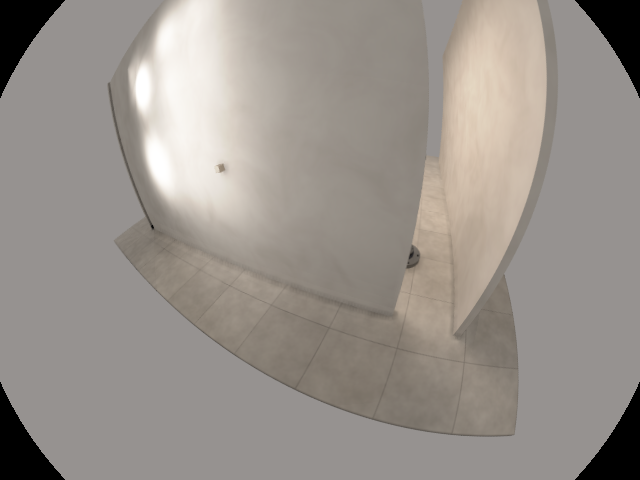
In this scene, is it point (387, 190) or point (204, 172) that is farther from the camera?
point (204, 172)

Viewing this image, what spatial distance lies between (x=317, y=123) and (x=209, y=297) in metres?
1.661

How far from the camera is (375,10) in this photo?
44.4 cm

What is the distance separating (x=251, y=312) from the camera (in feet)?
5.073

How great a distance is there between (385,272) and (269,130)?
1.034m

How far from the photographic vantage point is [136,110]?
4.556 ft

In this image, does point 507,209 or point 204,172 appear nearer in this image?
point 507,209

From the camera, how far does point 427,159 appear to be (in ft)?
15.370

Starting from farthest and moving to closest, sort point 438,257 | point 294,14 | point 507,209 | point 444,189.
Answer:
point 444,189 → point 438,257 → point 507,209 → point 294,14

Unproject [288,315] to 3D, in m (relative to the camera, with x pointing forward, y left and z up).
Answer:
(1.511, 0.238, -0.570)

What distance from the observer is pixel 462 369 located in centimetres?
97.3

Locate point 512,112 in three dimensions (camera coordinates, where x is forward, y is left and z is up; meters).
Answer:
(0.613, -0.992, 0.657)

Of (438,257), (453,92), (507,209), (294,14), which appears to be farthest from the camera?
(453,92)

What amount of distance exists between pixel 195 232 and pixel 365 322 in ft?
6.429

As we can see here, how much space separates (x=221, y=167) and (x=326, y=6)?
115.1 cm

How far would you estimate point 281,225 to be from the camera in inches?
53.77

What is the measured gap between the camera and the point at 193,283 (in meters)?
1.833

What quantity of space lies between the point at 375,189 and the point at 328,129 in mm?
352

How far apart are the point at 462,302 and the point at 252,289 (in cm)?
168.8

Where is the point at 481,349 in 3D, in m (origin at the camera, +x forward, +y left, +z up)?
(1.041, -1.143, -0.775)

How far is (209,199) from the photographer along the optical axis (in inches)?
62.40

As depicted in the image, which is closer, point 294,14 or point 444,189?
point 294,14

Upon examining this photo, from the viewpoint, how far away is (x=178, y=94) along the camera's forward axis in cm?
106.5
